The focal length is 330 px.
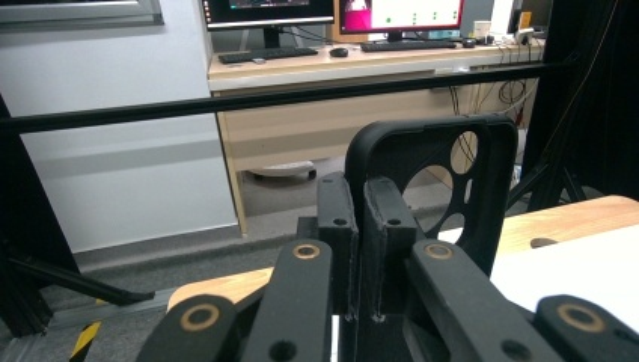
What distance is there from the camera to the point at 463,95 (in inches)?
59.00

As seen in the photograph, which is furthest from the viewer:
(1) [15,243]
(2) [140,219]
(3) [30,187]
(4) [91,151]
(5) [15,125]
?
(2) [140,219]

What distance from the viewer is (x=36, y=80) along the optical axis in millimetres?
1067

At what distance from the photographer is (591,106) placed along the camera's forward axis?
125.4 centimetres

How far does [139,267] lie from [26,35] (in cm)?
91.6

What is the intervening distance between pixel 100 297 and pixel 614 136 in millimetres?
2011

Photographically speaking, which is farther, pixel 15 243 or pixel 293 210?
pixel 293 210

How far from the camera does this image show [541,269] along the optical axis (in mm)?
426

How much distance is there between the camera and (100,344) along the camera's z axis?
1.079 metres

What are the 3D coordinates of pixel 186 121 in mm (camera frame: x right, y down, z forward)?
(-514, -227, 1247)

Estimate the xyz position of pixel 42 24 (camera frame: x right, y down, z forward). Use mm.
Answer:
(-860, -482, 1006)

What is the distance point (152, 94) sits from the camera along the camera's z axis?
1168mm

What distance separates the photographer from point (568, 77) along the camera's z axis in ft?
4.079

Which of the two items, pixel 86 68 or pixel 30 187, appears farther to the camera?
pixel 86 68

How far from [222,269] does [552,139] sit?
1.479 meters

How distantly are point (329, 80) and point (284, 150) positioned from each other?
35.6 centimetres

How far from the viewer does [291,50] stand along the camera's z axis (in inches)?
59.82
